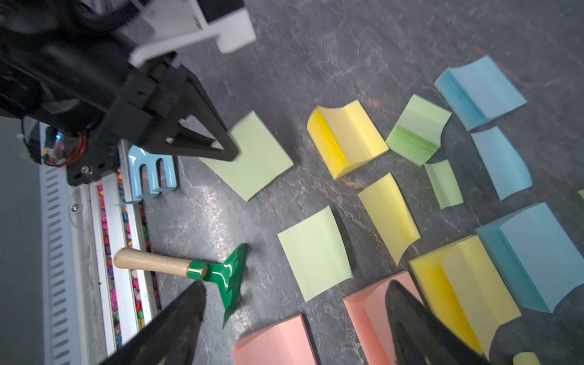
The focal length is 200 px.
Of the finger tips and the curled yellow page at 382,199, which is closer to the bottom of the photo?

The finger tips

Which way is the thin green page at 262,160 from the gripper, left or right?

Left

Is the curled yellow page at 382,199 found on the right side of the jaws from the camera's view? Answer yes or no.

Yes

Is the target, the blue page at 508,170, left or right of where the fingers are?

Right

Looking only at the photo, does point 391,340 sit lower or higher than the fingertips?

Lower

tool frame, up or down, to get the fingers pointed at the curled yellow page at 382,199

Down

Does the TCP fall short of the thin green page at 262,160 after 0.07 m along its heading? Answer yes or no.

Yes

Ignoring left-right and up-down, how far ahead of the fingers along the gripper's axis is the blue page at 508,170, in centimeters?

16 cm

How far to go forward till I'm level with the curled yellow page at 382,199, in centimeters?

15 cm

